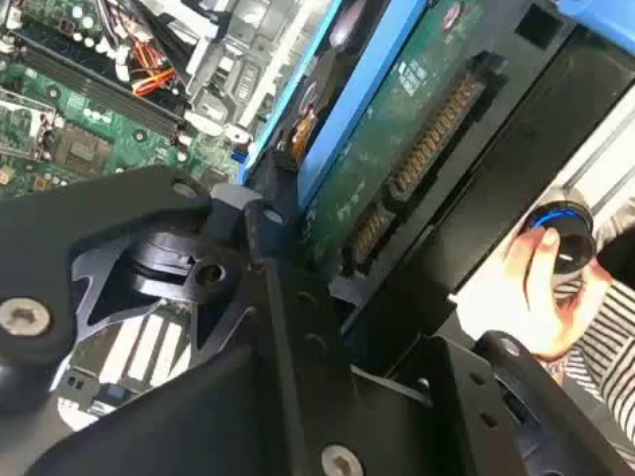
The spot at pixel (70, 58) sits 38 cm from the camera.
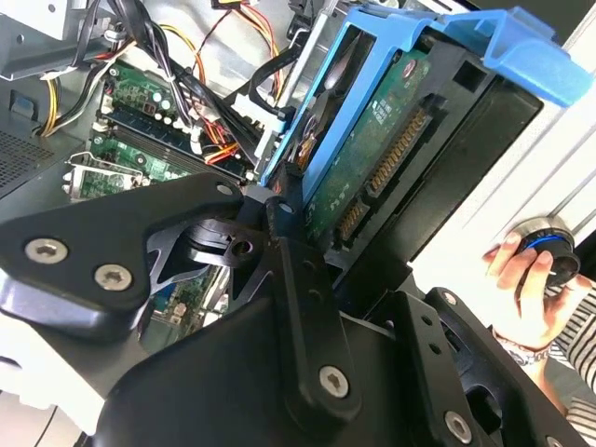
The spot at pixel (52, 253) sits 6 cm from the camera.
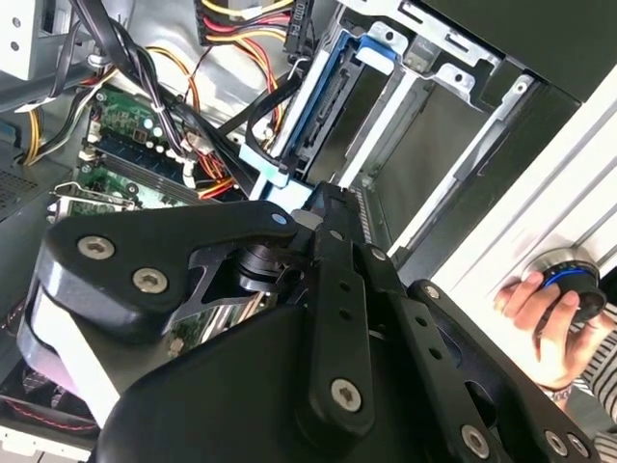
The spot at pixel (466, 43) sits 15 cm from the camera.
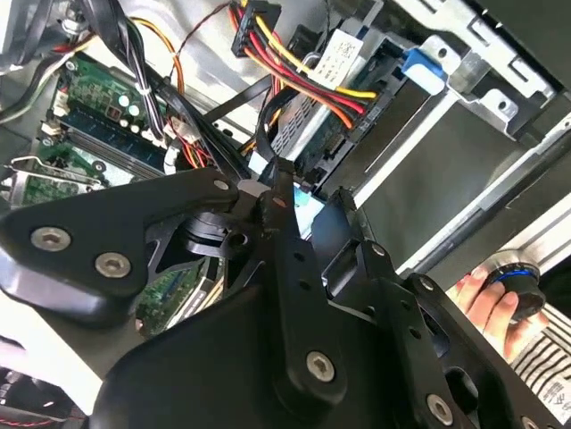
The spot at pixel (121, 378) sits 5 cm from the camera.
